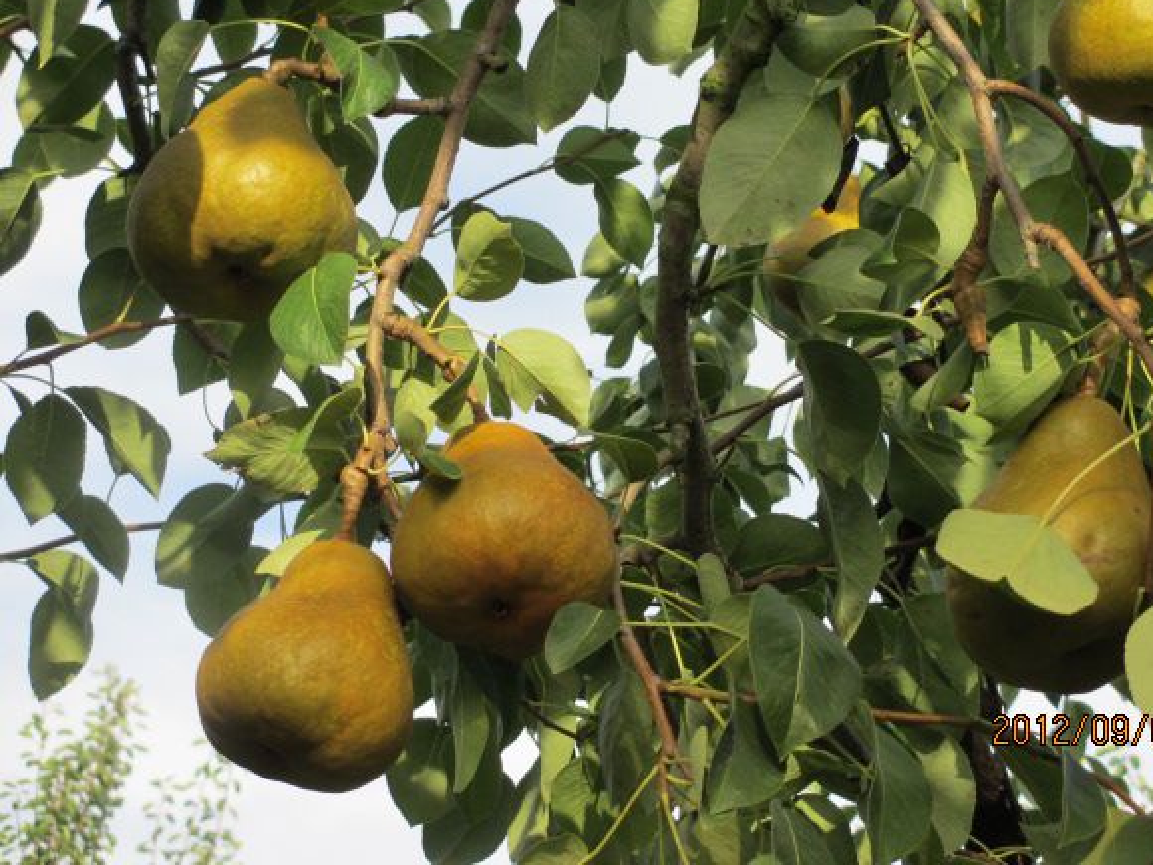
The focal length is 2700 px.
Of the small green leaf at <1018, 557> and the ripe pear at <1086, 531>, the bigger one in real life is the ripe pear.
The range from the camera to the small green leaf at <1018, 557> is 861 millimetres.
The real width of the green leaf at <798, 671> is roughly 34 millimetres.
